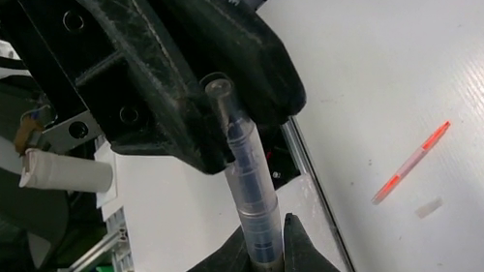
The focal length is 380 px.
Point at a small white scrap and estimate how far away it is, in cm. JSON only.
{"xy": [428, 207], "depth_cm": 48.2}
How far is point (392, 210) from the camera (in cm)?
51.0
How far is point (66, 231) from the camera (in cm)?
227.2
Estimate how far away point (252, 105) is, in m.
0.080
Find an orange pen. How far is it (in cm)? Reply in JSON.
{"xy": [413, 164], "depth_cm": 50.0}
